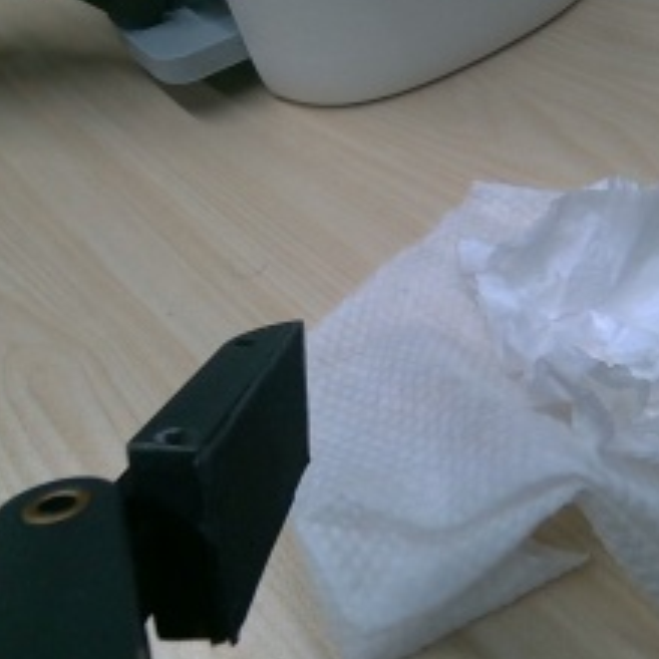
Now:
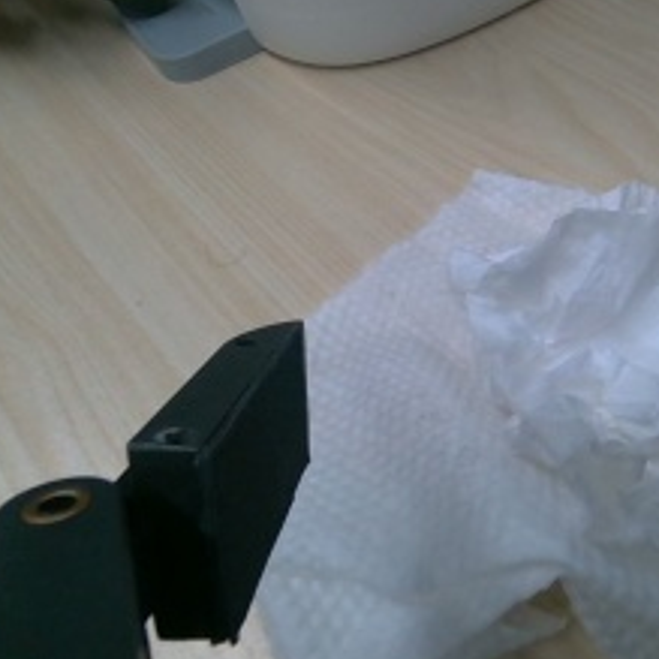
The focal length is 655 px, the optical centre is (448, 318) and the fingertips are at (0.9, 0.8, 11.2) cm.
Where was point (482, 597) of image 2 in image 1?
[513, 517]
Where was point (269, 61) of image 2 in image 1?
[277, 104]
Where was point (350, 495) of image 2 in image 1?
[382, 454]
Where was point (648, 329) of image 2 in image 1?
[642, 302]
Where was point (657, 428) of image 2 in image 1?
[656, 372]
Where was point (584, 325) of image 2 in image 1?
[584, 299]
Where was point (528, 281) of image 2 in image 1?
[530, 261]
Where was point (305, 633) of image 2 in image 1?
[348, 573]
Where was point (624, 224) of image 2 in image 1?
[613, 202]
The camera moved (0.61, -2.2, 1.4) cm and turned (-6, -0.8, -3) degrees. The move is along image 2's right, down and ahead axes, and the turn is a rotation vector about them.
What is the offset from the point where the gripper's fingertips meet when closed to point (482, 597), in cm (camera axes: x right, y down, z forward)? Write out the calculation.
Same point in image 1: (513, 517)
Lens distortion: small
Without the rotation = (513, 517) rotated by (6, 0.8, 3) degrees = (512, 448)
Parallax in y = 448 - 597 = -149 px
Pixels from centre = 448 - 318 = 130 px
Depth = (focal length * move down - pixels from centre * move ahead) / parallax = (655 * (-2.2) - 130 * 1.4) / (-149) = (-1441 - 182) / (-149) = -1623 / (-149) = 10.9 cm
Right of the camera = (x - centre x) * depth / focal length = (482 - 448) * 10.9 / 655 = 0.6 cm
Down from the camera = (y - centre y) * depth / focal length = (597 - 318) * 10.9 / 655 = 4.6 cm
Offset = (right, down, depth) - fingertips = (0.6, 4.6, 10.9) - (0.9, 0.8, 11.2) = (-0.3, 3.8, -0.3) cm
Is that point where the fingertips would close? no
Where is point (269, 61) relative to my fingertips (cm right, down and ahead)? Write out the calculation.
Same point in image 1: (277, 104)
Lens distortion: small
Without the rotation = (277, 104) rotated by (6, 0.8, 3) degrees = (293, 17)
Parallax in y = 17 - 61 = -44 px
Pixels from centre = 17 - 318 = -301 px
Depth = (focal length * move down - pixels from centre * move ahead) / parallax = (655 * (-2.2) - (-301) * 1.4) / (-44) = (-1441 - (-421.4)) / (-44) = -1019.6 / (-44) = 23.2 cm
Right of the camera = (x - centre x) * depth / focal length = (269 - 448) * 23.2 / 655 = -6.3 cm
Down from the camera = (y - centre y) * depth / focal length = (61 - 318) * 23.2 / 655 = -9.1 cm
Offset = (right, down, depth) - fingertips = (-6.3, -9.1, 23.2) - (0.9, 0.8, 11.2) = (-7.2, -9.9, 12.0) cm
Is that point where the fingertips would close? no
